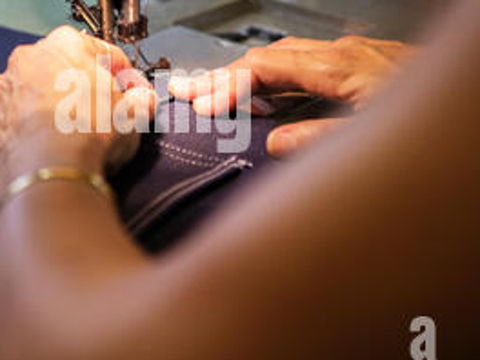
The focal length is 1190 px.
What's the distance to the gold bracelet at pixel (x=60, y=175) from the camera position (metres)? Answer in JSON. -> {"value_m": 0.713}
